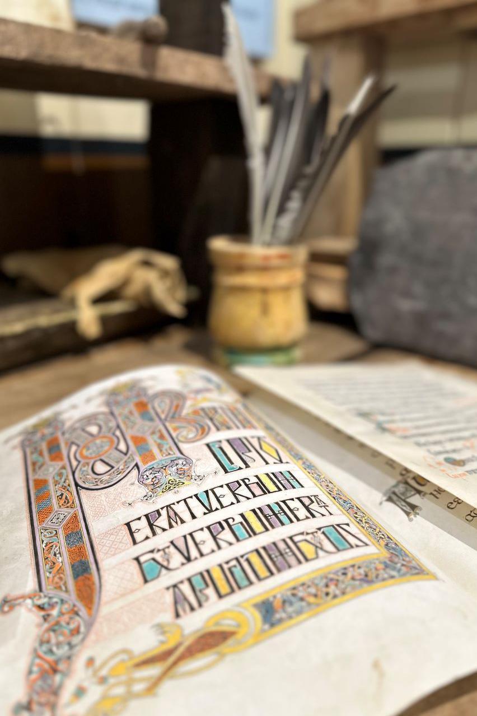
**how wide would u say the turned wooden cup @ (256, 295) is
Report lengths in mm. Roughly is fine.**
89

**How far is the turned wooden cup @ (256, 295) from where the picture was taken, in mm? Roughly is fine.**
573

